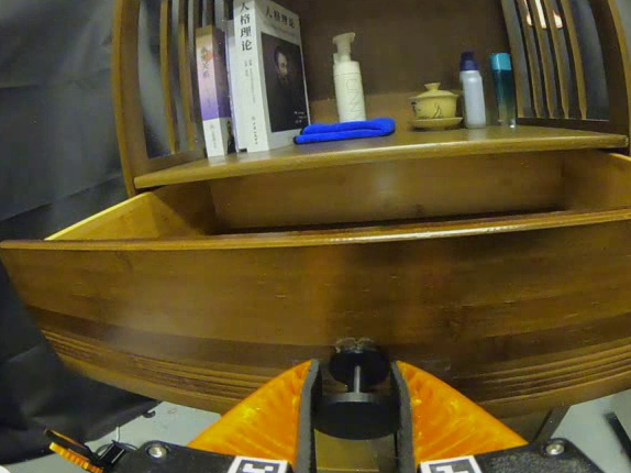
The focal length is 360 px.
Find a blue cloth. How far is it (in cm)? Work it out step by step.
Location: (345, 130)
Edges: (297, 135), (395, 125)
Size in the image = sqrt((395 - 297)^2 + (135 - 125)^2) = 99 px
True size ≈ 13.9 cm
Distance = focal length * true size / size in the image = 360 * 13.9 / 99 = 50.5 cm
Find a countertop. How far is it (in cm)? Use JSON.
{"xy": [400, 143], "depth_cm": 33.4}
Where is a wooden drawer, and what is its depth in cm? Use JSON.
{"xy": [389, 297], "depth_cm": 13.8}
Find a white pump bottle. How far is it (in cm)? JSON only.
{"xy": [347, 77], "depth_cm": 50.3}
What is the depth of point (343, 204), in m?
0.43
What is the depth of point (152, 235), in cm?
32.3
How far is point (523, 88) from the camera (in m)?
0.53
